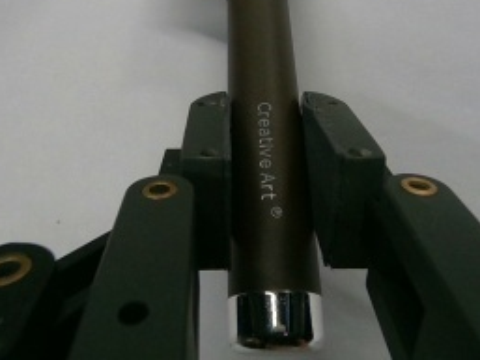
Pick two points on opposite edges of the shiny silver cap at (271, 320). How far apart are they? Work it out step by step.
Real size ≈ 1.6 cm
Opposite edges: (231, 322), (320, 319)
Size in the image = √((320 - 231)² + (322 - 319)²) = 89 px
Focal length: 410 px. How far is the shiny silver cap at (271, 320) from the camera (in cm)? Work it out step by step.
Distance = focal length × real size / size in the image = 410 × 1.6 / 89 = 7.4 cm
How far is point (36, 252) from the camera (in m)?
0.06
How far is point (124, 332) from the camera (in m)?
0.04
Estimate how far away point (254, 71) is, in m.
0.10
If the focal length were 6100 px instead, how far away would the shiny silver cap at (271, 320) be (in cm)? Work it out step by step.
Distance = focal length × real size / size in the image = 6100 × 1.6 / 89 = 109.7 cm
